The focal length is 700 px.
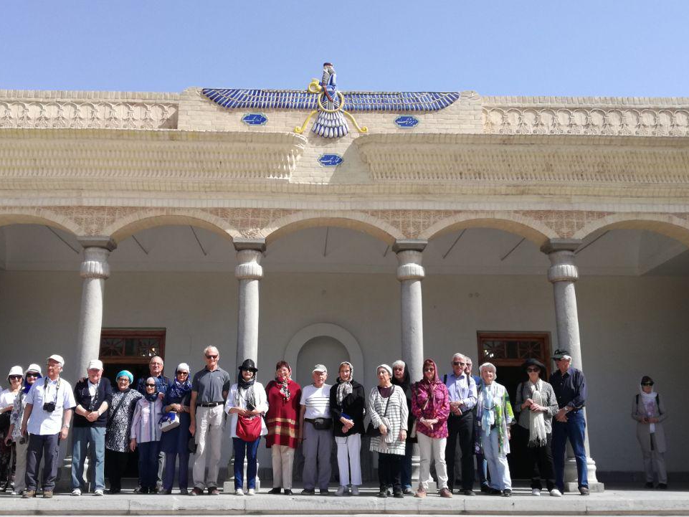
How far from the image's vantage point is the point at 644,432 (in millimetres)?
10075

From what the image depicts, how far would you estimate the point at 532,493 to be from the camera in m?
7.64

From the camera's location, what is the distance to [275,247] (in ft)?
37.8

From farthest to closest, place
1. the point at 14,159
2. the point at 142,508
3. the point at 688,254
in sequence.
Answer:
the point at 688,254, the point at 14,159, the point at 142,508

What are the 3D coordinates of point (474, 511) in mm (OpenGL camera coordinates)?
(1236, -2416, -6712)

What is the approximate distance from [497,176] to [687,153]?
2.41 metres

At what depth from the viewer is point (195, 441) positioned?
7.38 metres

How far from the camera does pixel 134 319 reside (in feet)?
38.2

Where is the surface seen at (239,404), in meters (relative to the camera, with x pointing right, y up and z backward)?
(-1.09, -1.52, -7.18)

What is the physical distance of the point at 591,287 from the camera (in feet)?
39.9

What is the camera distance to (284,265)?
1184cm

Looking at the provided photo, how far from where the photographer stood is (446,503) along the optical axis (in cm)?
674

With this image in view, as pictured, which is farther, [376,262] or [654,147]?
[376,262]

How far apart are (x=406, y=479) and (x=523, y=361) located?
5.19 meters

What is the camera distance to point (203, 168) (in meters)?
8.84

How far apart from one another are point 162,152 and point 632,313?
326 inches

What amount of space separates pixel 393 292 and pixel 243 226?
3962mm

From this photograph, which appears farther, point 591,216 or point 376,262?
point 376,262

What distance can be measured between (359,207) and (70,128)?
147 inches

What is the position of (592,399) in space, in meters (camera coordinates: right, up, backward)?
(4.10, -2.33, -11.72)

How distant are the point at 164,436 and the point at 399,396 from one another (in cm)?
255

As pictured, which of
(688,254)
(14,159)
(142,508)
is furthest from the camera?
(688,254)
